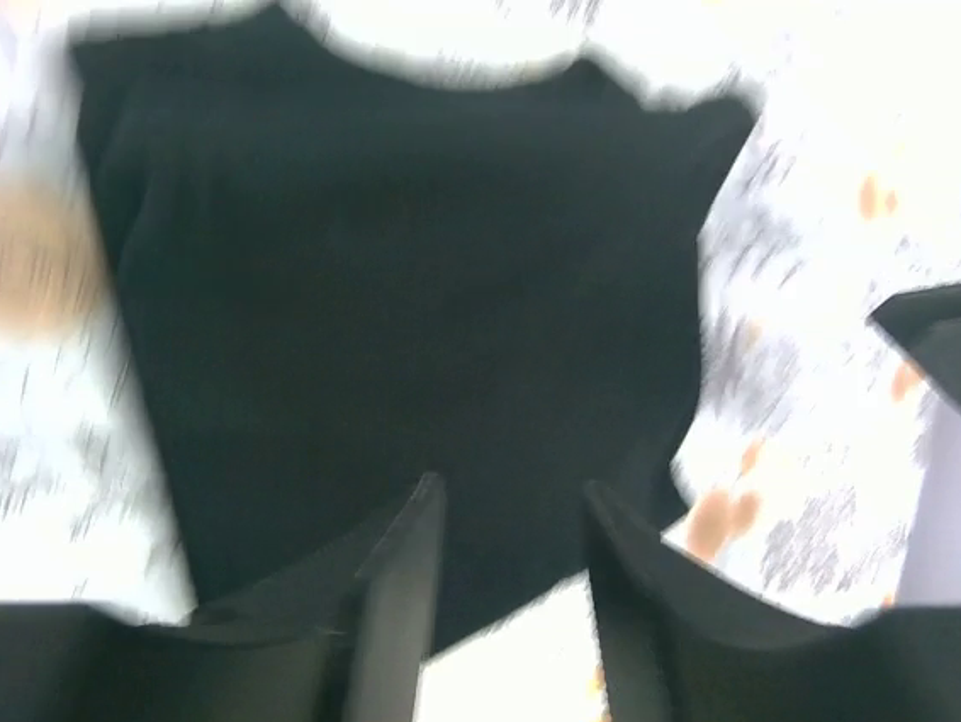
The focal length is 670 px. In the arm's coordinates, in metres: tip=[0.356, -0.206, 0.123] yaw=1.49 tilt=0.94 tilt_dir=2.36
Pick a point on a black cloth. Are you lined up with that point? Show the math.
Black cloth: at (382, 279)
Going straight down, the gripper lands at: (310, 420)
Offset right in the picture: about 0.029 m
Offset up in the picture: about 0.047 m
Picture right, in the arm's axes = (cos(yaw), sin(yaw)) = (cos(1.49), sin(1.49)) = (0.081, 0.997)
Picture up, in the arm's axes = (-sin(yaw), cos(yaw)) = (-0.997, 0.081)
Move = offset right * picture right + offset up * picture up = 0.029 * (0.081, 0.997) + 0.047 * (-0.997, 0.081) = (-0.045, 0.033) m
New position = tip + move = (0.356, -0.206) + (-0.045, 0.033) = (0.311, -0.173) m
Distance to move = sqrt((-0.045)^2 + 0.033^2) = 0.056 m
Lined up (within 0.02 m)? 0.056 >= 0.02, so no
